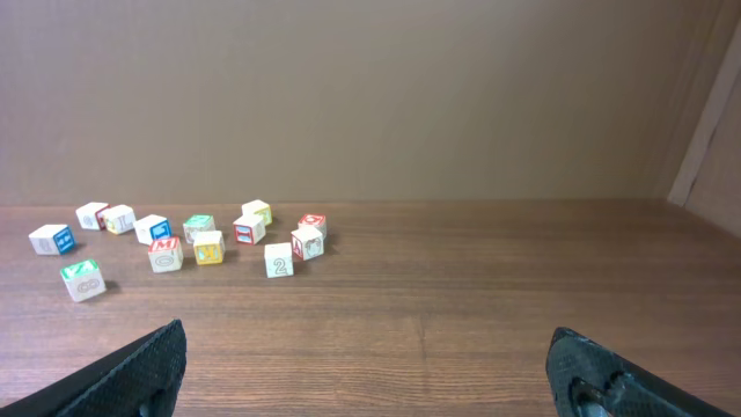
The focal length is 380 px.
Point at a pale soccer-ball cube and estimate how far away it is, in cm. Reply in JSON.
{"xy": [279, 261], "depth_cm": 43.2}
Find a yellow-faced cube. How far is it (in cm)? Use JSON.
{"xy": [210, 239], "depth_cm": 46.2}
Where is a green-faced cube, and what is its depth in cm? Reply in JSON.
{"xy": [81, 273], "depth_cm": 39.4}
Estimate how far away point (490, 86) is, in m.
0.566
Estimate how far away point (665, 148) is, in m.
0.612
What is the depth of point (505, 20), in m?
0.527
